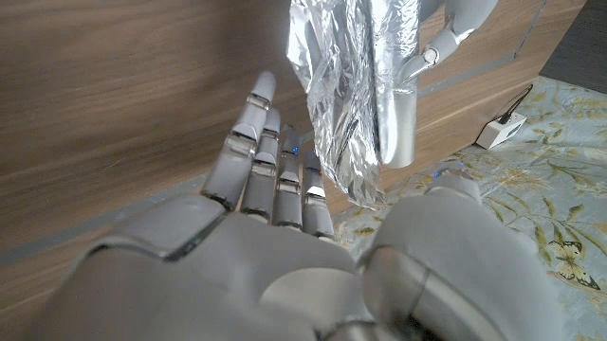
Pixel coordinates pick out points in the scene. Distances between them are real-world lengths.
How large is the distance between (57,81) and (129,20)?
0.275 feet

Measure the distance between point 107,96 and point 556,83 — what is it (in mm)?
1177

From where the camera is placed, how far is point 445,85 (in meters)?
0.465

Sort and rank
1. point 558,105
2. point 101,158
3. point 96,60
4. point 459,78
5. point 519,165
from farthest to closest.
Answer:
1. point 558,105
2. point 519,165
3. point 459,78
4. point 101,158
5. point 96,60

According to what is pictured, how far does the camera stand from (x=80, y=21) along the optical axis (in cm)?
17.7

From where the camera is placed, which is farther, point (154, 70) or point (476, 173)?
point (476, 173)

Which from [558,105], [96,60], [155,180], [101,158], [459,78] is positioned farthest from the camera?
[558,105]

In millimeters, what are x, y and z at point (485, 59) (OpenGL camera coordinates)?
(400, 247, -475)

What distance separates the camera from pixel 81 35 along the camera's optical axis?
18.2cm

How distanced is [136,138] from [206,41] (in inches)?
5.24

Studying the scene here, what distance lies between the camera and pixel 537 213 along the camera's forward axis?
448mm

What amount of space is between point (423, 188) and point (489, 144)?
1.064 feet

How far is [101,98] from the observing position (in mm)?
212

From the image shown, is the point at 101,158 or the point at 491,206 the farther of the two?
the point at 491,206

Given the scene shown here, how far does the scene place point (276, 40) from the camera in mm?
256

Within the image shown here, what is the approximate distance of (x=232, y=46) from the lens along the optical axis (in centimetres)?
23.9

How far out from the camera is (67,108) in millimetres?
205

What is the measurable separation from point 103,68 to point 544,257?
0.701 meters

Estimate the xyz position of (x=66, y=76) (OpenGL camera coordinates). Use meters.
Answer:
(-0.220, 0.086, -0.192)

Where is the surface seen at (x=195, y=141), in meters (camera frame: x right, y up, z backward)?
(-0.149, 0.045, -0.281)

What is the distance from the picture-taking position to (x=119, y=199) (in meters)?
0.279

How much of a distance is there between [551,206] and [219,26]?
690 mm

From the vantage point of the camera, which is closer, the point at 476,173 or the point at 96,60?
the point at 96,60
